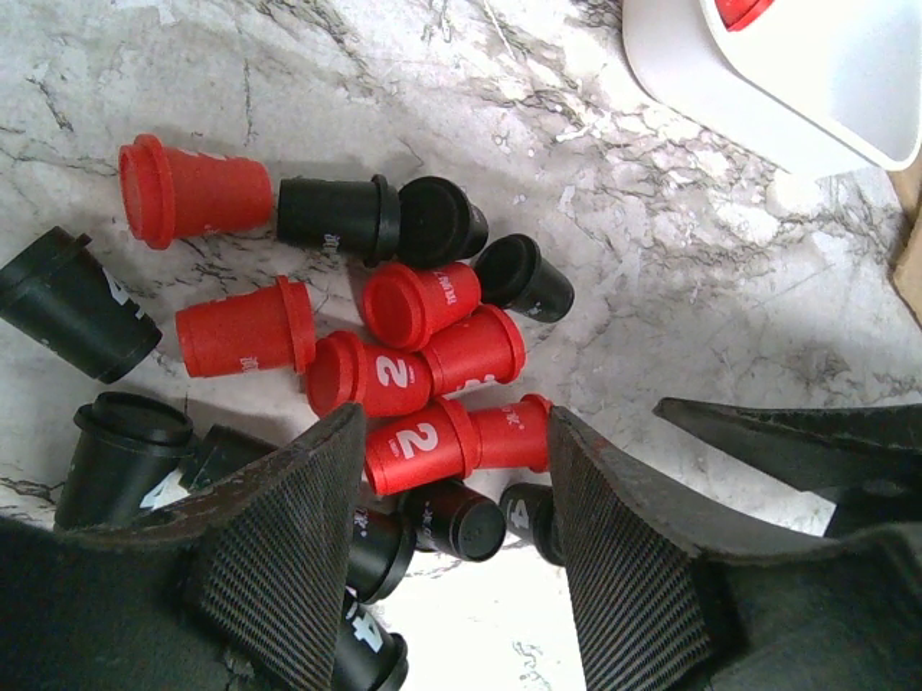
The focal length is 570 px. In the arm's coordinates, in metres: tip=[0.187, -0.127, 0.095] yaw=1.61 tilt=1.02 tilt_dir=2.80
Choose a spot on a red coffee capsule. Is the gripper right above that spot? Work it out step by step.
Red coffee capsule: pixel (408, 305)
Spot straight below the gripper: (324, 398)
Error right in the picture ≈ 0.021 m
Error up in the picture ≈ 0.036 m
Picture right, in the arm's axes = (cos(yaw), sin(yaw)) = (cos(1.61), sin(1.61)) = (-0.039, 0.999)
Picture up, in the arm's axes = (-sin(yaw), cos(yaw)) = (-0.999, -0.039)
Move = error right · picture right + error up · picture up = 0.021 · (-0.039, 0.999) + 0.036 · (-0.999, -0.039) = (-0.037, 0.020) m
New position = tip + move = (0.187, -0.127) + (-0.037, 0.020) = (0.150, -0.107) m
Distance to move = √((-0.037)² + 0.020²) = 0.042 m
Lined up (within 0.02 m)? 0.042 ≥ 0.02, so no
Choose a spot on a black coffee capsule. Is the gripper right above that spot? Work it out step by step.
Black coffee capsule: pixel (59, 295)
Spot straight below the gripper: (324, 398)
Error right in the picture ≈ -0.089 m
Error up in the picture ≈ 0.034 m
Picture right, in the arm's axes = (cos(yaw), sin(yaw)) = (cos(1.61), sin(1.61)) = (-0.039, 0.999)
Picture up, in the arm's axes = (-sin(yaw), cos(yaw)) = (-0.999, -0.039)
Move = error right · picture right + error up · picture up = -0.089 · (-0.039, 0.999) + 0.034 · (-0.999, -0.039) = (-0.030, -0.090) m
New position = tip + move = (0.187, -0.127) + (-0.030, -0.090) = (0.157, -0.217) m
Distance to move = √((-0.030)² + (-0.090)²) = 0.095 m
Lined up (within 0.02 m)? 0.095 ≥ 0.02, so no
